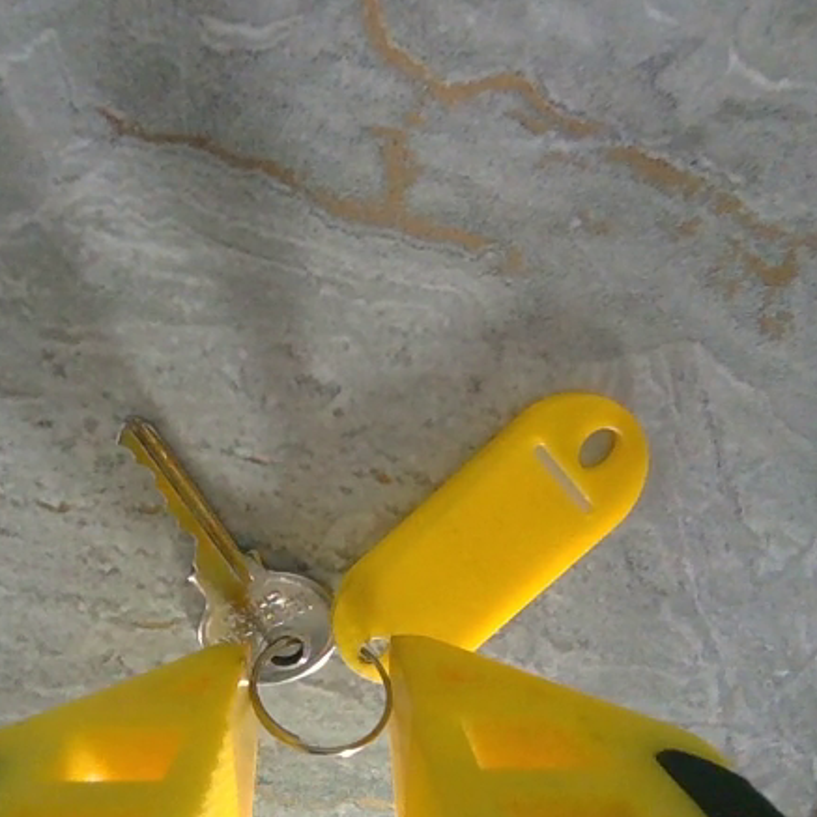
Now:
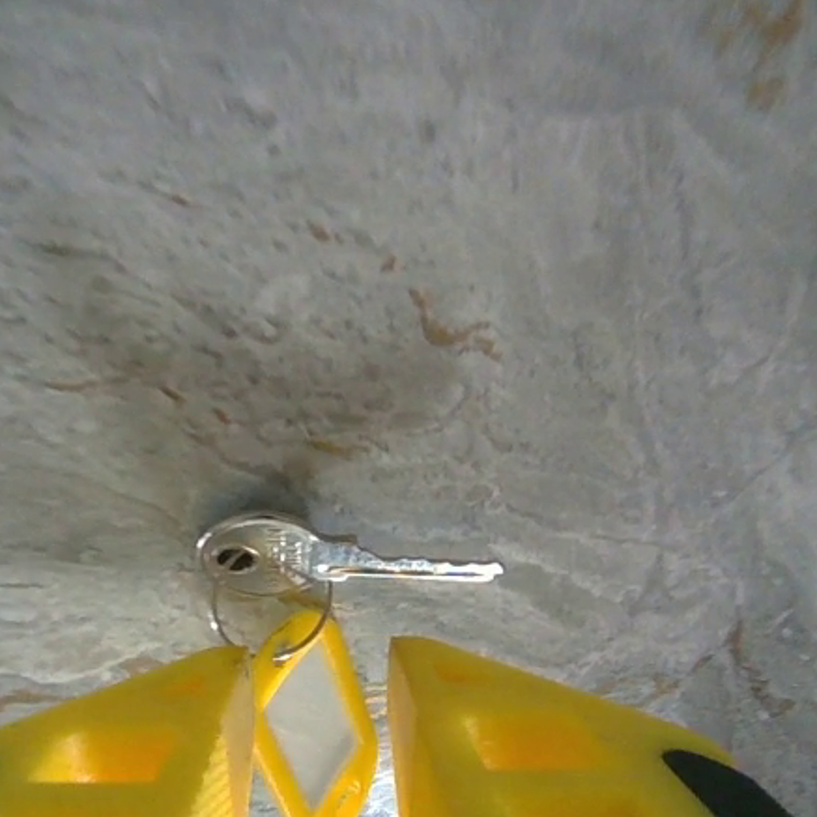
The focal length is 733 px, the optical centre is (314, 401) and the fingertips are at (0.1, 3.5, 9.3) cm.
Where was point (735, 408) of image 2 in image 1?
[786, 593]
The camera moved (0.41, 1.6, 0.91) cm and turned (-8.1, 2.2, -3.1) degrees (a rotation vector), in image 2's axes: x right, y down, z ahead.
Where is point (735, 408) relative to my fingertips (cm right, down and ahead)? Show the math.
Same point in image 1: (786, 593)
Lens distortion: small
Without the rotation = (786, 593) rotated by (8.1, -2.2, 3.1) degrees = (727, 505)
Parallax in y = 505 − 408 = 97 px
Pixels from centre = 505 − 401 = 104 px
Depth = (focal length × move down − pixels from centre × move ahead) ÷ parallax = (733 × 1.6 − 104 × 0.91) ÷ 97 = (1172.8 − 94.64) ÷ 97 = 1078.16 ÷ 97 = 11.1 cm
Right of the camera = (x − centre x) × depth ÷ focal length = (735 − 314) × 11.1 ÷ 733 = 6.4 cm
Down from the camera = (y − centre y) × depth ÷ focal length = (408 − 401) × 11.1 ÷ 733 = 0.1 cm
From the fingertips = (right, down, depth) − fingertips = (6.4, 0.1, 11.1) − (0.1, 3.5, 9.3) = (6.3, -3.4, 1.8) cm
Between the fingers? no
